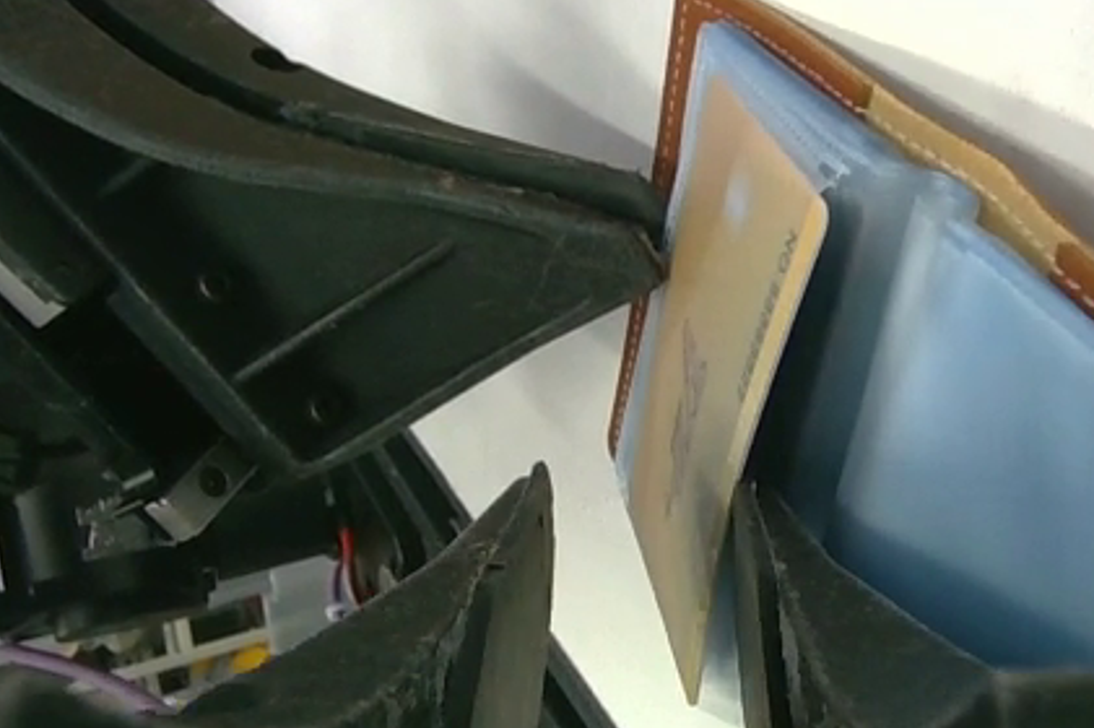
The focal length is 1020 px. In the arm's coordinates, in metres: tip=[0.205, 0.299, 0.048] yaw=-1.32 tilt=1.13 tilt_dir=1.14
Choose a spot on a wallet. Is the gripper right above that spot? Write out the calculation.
Wallet: pixel (996, 419)
Going straight down, the gripper lands at: (703, 487)
Offset right in the image: about 0.055 m
Offset up in the image: about 0.025 m
Image right, in the arm's axes = (cos(yaw), sin(yaw)) = (cos(-1.32), sin(-1.32)) = (0.248, -0.969)
Image up, in the arm's axes = (-sin(yaw), cos(yaw)) = (0.969, 0.248)
Move = offset right * image right + offset up * image up = 0.055 * (0.248, -0.969) + 0.025 * (0.969, 0.248) = (0.038, -0.047) m
Target = tip + move = (0.205, 0.299) + (0.038, -0.047) = (0.243, 0.252) m
Length of the move = sqrt(0.038^2 + (-0.047)^2) = 0.060 m
Lined up (within 0.02 m)? 0.060 >= 0.02, so no
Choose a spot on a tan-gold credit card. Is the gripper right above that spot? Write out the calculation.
Tan-gold credit card: pixel (747, 217)
Going straight down, the gripper lands at: (703, 487)
Offset right in the image: about 0.005 m
Offset up in the image: about 0.040 m
Image right, in the arm's axes = (cos(yaw), sin(yaw)) = (cos(-1.32), sin(-1.32)) = (0.248, -0.969)
Image up, in the arm's axes = (-sin(yaw), cos(yaw)) = (0.969, 0.248)
Move = offset right * image right + offset up * image up = 0.005 * (0.248, -0.969) + 0.040 * (0.969, 0.248) = (0.040, 0.005) m
Target = tip + move = (0.205, 0.299) + (0.040, 0.005) = (0.245, 0.304) m
Length of the move = sqrt(0.040^2 + 0.005^2) = 0.040 m
Lined up (within 0.02 m)? 0.040 >= 0.02, so no
